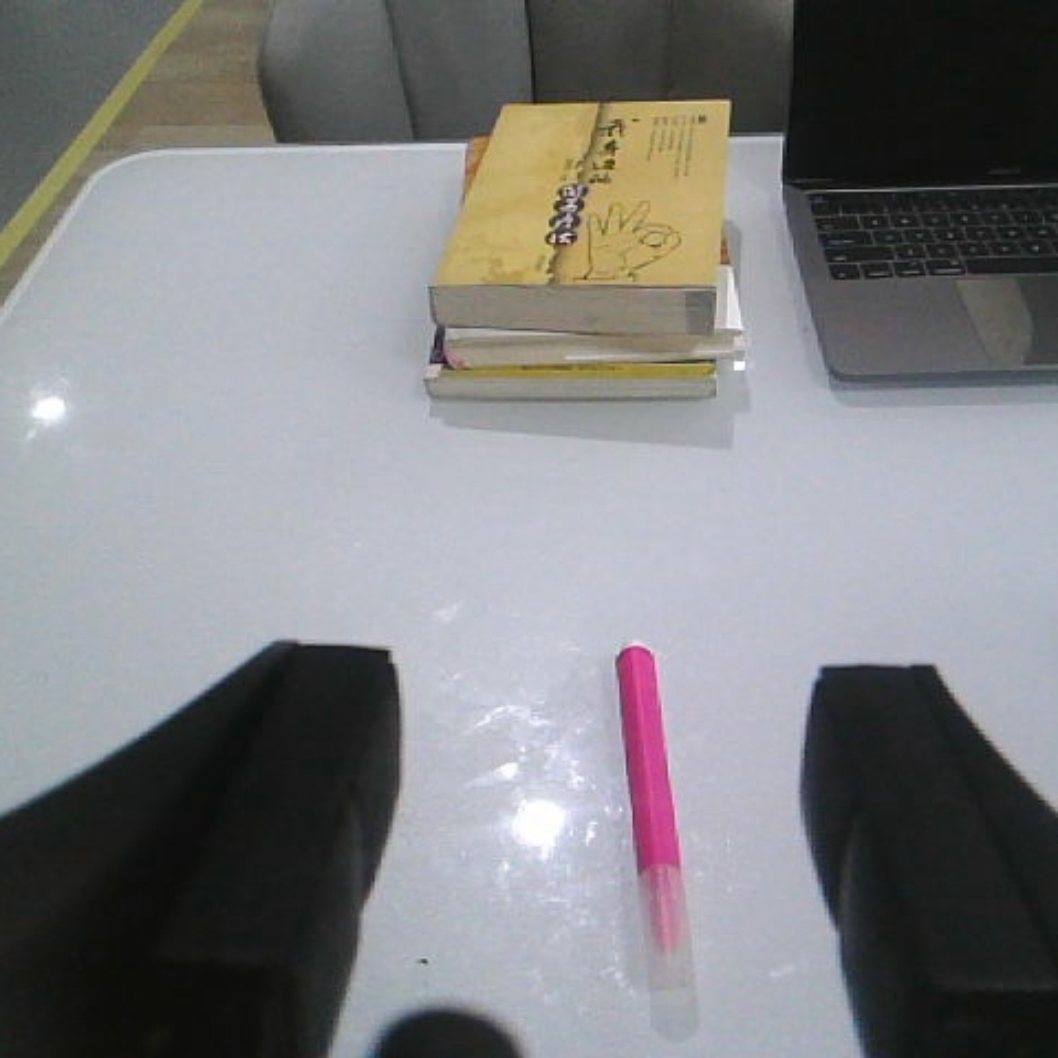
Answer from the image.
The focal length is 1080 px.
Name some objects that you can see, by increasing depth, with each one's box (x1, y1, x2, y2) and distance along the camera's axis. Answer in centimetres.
- pink pen: [615, 644, 692, 990]; 38.0 cm
- book: [441, 264, 745, 368]; 56.2 cm
- book: [423, 335, 719, 401]; 56.7 cm
- book: [430, 99, 730, 335]; 58.8 cm

